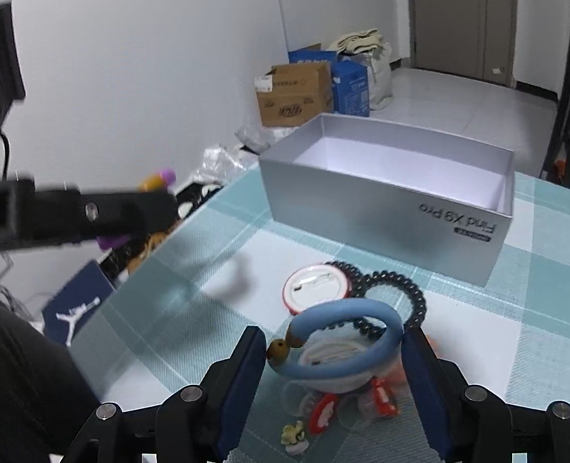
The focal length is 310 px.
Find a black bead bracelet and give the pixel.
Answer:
(414, 300)

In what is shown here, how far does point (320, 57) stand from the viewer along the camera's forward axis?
1156 mm

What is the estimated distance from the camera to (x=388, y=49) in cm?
134.8

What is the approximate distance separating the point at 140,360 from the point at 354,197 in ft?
0.608

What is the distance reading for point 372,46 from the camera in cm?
119.7

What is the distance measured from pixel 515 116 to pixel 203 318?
185.7 cm

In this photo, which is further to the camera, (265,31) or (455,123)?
(455,123)

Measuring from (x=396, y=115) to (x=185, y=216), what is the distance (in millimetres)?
1114

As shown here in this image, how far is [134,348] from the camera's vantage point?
194 millimetres

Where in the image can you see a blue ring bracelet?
[352, 307]

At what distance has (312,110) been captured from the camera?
3.527ft

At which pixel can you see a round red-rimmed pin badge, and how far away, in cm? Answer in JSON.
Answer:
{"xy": [318, 289], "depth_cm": 18.8}

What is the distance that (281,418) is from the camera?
142 millimetres

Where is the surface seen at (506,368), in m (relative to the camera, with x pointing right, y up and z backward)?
(0.123, -0.077, -0.128)

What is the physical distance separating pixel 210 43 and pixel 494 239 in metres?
1.113

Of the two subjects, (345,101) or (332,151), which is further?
(345,101)

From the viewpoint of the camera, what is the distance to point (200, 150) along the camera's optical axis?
1088 millimetres

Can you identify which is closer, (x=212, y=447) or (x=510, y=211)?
(x=212, y=447)

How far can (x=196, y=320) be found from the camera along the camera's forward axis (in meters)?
0.203

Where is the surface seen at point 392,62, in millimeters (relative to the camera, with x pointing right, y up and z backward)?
(794, 1365, -2066)
